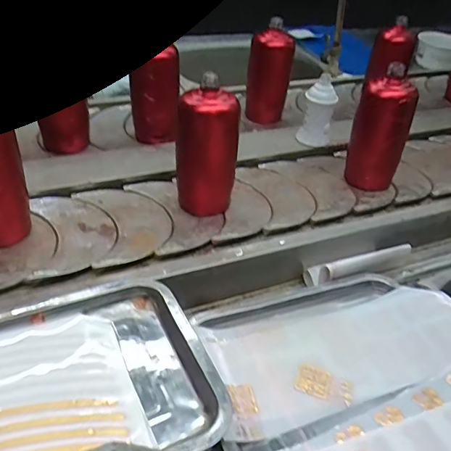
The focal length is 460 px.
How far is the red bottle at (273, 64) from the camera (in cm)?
89.9
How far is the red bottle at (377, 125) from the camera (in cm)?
71.2
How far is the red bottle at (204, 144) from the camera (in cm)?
62.0
